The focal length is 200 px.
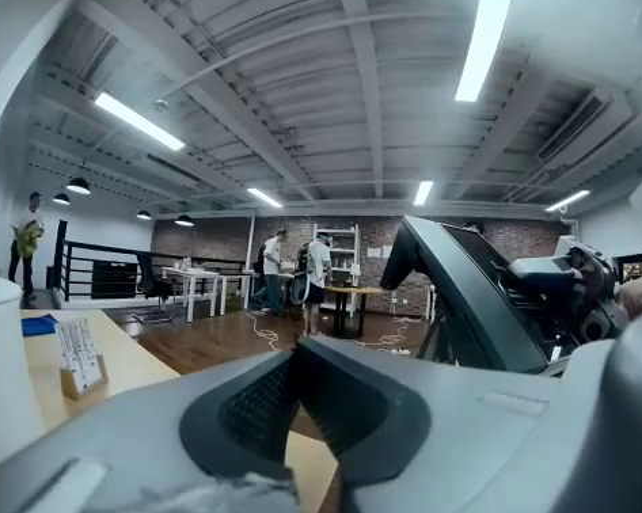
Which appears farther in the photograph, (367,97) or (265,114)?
(265,114)

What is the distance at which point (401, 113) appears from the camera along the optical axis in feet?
7.086

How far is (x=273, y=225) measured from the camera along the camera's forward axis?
17.207 feet

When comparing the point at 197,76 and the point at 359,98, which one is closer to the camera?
the point at 197,76

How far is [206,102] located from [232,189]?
316.0 cm

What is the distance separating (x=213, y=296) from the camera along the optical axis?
10.388 ft

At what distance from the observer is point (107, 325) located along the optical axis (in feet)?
1.543

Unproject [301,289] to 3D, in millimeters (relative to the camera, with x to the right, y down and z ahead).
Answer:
(-262, 473, 2877)

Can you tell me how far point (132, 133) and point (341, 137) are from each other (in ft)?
11.028

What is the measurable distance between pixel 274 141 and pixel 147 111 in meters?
1.988

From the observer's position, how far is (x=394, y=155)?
10.385 ft

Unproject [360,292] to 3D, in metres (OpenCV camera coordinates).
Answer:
(0.583, 0.532, 3.030)

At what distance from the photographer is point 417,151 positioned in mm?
2969

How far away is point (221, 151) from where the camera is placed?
3136mm

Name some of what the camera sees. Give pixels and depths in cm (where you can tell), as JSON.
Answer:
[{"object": "wooden table", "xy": [148, 363], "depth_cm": 37.9}, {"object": "telephone", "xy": [467, 301]}]

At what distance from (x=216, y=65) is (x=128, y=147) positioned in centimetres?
314.3

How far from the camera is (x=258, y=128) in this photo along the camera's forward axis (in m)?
2.350

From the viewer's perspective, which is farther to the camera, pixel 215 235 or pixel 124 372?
pixel 215 235
